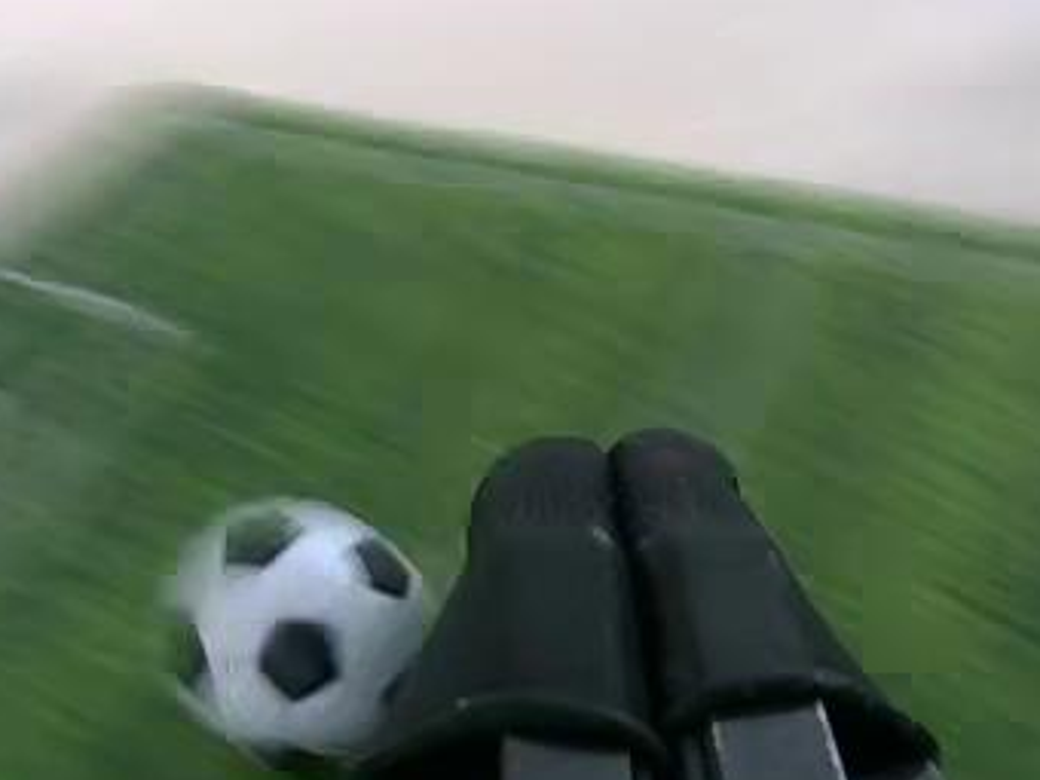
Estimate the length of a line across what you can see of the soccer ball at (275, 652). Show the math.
Actual span ≈ 2.4 cm
Opposite edges: (233, 737), (345, 513)
Span in the image = sqrt((345 - 233)^2 + (737 - 513)^2) = 250 px
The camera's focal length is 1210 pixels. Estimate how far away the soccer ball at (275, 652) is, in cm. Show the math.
Distance = focal length * actual span / span in the image = 1210 * 2.4 / 250 = 11.6 cm
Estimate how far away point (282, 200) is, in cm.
20.4
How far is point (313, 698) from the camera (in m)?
0.11
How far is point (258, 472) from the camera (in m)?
0.15
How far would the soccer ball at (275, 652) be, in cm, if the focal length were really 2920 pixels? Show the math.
Distance = focal length * actual span / span in the image = 2920 * 2.4 / 250 = 28.0 cm
